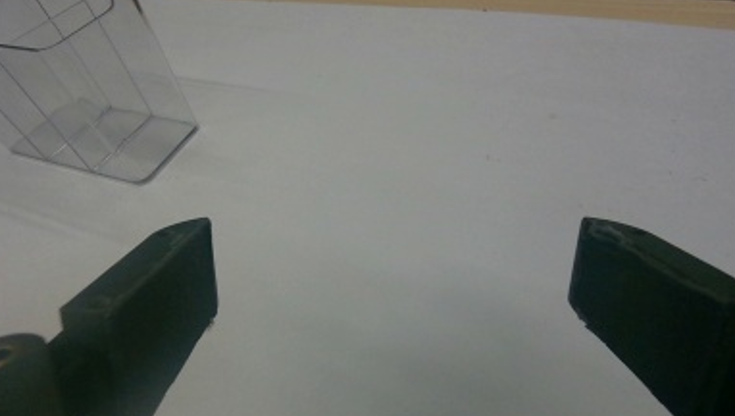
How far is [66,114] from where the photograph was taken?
0.212 m

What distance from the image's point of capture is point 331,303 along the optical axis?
182 mm

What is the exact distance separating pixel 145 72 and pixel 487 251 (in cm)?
20.2

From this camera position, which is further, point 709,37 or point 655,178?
point 709,37

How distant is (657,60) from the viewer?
27.1cm

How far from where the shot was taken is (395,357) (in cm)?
16.4

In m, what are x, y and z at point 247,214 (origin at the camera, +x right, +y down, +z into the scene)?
(-0.064, 0.004, 0.221)

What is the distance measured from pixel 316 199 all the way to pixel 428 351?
99 mm

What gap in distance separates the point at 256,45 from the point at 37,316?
0.248 metres

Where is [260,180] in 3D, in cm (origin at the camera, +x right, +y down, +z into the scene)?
(-6.1, -1.6, 23.7)

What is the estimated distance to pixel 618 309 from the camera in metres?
0.074

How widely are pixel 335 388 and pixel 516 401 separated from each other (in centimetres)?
6.6

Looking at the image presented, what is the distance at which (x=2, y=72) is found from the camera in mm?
199

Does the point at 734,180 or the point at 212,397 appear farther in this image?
the point at 734,180

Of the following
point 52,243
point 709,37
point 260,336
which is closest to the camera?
point 260,336

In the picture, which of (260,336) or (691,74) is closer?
(260,336)

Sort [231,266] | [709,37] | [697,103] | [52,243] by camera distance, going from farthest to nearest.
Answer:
[709,37] > [697,103] > [52,243] > [231,266]

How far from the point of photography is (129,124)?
23.6 centimetres

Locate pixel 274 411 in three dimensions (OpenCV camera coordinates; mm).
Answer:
(-35, 76, 155)

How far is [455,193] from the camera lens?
216 mm

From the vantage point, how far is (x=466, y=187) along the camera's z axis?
8.56 inches

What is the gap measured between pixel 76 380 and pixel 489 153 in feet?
0.695

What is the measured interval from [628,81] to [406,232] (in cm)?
17.5
